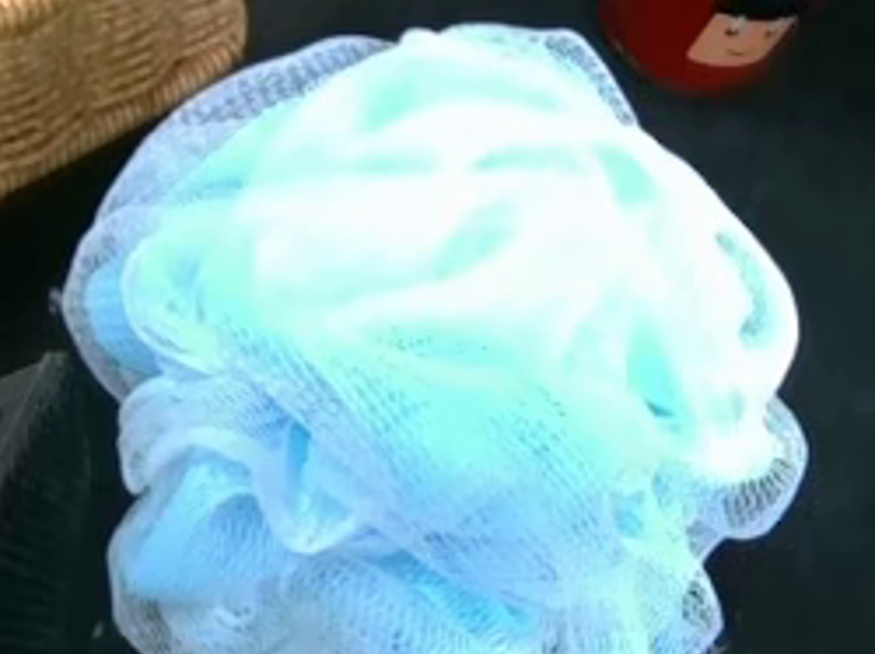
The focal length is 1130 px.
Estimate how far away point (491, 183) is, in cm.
18.6
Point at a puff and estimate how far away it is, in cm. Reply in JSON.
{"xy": [432, 389], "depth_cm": 17.6}
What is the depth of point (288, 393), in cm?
18.0
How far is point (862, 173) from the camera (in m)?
0.340
